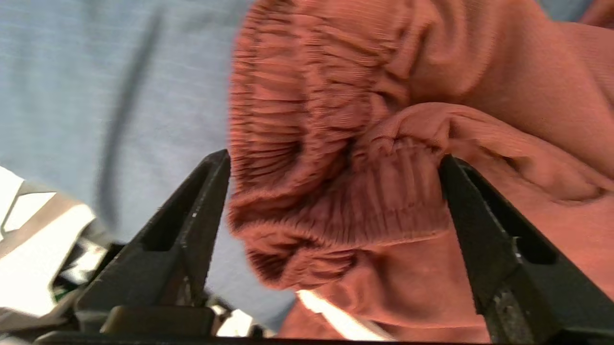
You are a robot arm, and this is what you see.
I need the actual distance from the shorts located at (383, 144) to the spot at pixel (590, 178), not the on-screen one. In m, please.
roughly 0.101 m
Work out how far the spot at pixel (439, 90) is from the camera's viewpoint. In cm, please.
The spot at pixel (439, 90) sits about 14.1 cm away.
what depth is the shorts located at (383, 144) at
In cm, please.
Estimated at 12.8 cm.
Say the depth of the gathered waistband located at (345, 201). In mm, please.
Around 133 mm.
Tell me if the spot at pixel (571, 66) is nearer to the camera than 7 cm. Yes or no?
no
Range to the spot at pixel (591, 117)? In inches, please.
About 5.5 in.
